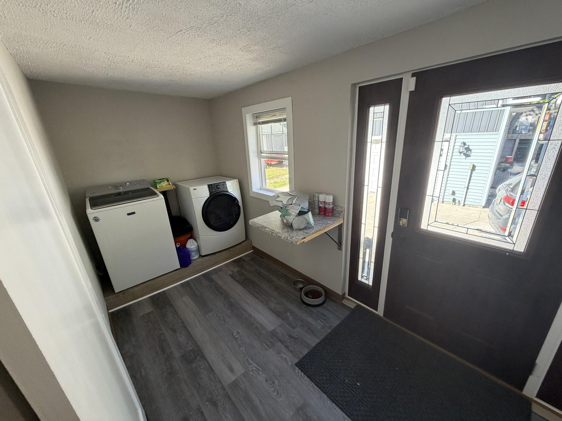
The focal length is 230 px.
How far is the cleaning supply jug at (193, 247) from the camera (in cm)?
315.2
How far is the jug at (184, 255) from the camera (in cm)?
296.6
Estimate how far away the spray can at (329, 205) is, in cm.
217.1
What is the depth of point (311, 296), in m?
2.47
